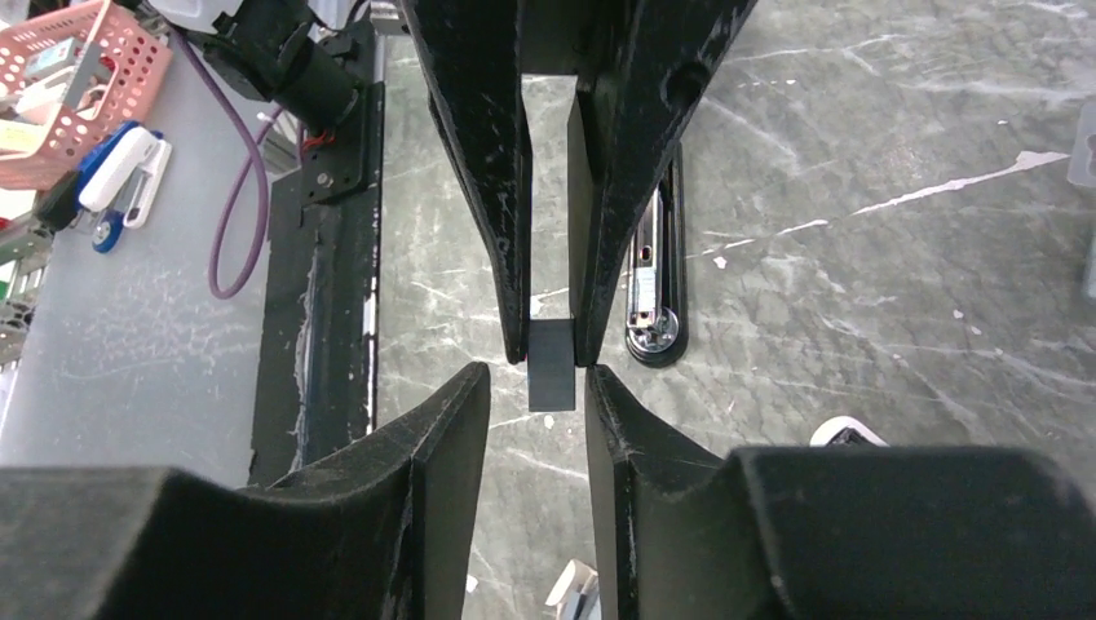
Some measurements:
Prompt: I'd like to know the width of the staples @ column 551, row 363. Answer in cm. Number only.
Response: 1.2

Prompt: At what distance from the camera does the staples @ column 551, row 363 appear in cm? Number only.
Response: 14.2

